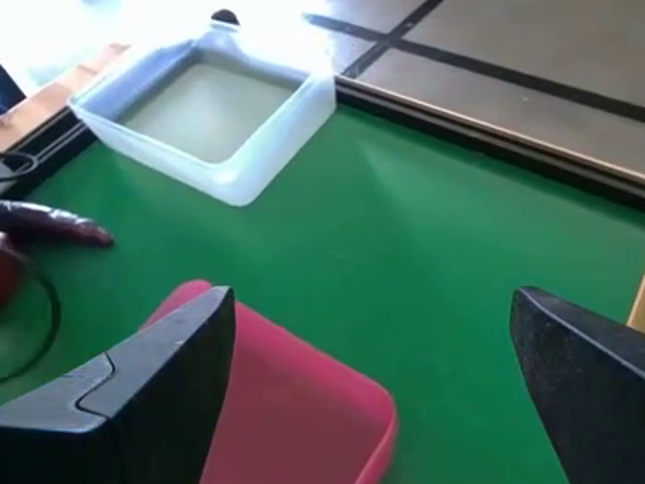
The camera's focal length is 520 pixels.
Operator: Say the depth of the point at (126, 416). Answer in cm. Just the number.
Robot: 6.3
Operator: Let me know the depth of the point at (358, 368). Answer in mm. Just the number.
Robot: 393
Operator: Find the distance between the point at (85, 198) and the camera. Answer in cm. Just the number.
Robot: 57.9
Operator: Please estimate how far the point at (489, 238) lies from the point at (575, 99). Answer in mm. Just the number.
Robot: 1645
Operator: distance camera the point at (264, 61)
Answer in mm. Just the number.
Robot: 636
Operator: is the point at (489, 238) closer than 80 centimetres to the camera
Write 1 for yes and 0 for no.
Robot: 1
